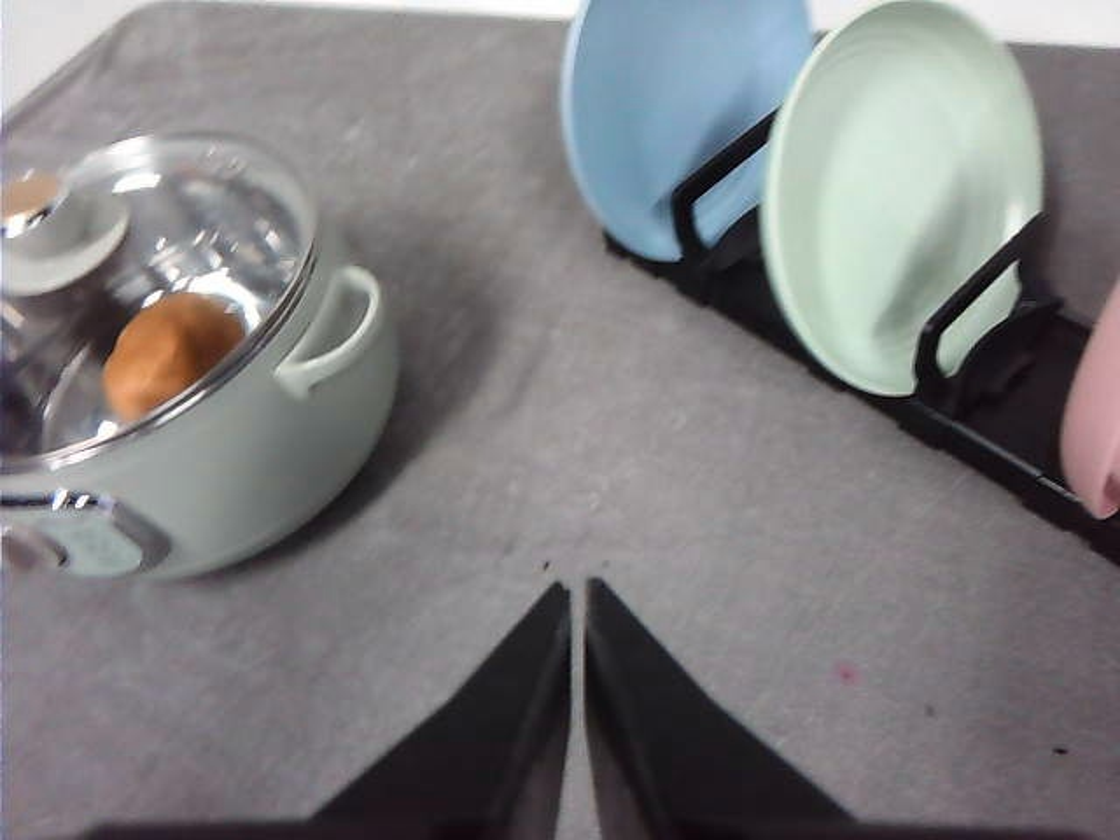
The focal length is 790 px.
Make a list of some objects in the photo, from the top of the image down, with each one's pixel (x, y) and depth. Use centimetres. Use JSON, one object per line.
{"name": "blue plate", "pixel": [651, 90], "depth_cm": 48.5}
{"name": "light green plate", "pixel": [905, 151], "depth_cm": 43.2}
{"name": "glass pot lid", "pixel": [137, 223], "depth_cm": 49.0}
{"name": "orange bread roll", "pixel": [172, 343], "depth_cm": 43.4}
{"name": "black dish rack", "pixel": [1000, 415], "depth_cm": 43.4}

